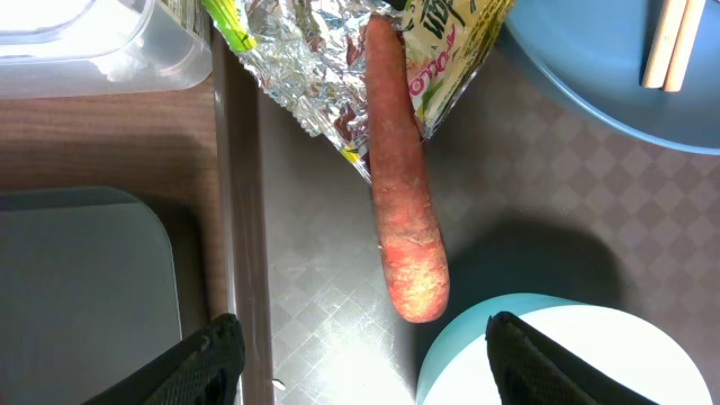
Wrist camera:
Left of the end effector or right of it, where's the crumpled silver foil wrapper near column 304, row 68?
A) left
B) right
A)

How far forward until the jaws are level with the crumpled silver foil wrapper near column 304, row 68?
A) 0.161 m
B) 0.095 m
B)

